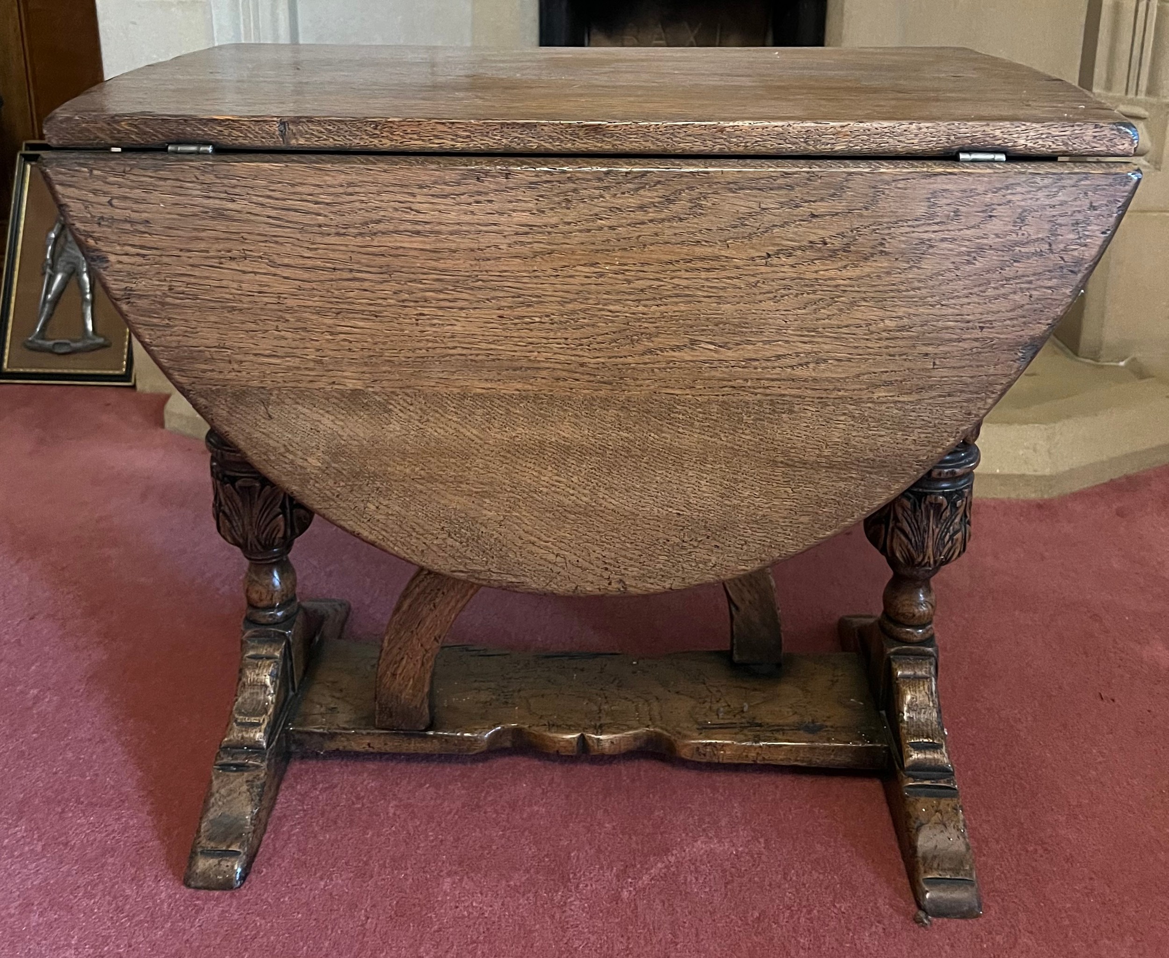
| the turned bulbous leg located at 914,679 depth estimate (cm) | 162 |
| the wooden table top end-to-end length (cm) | 85 |
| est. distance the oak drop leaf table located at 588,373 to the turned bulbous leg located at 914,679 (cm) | 44 |
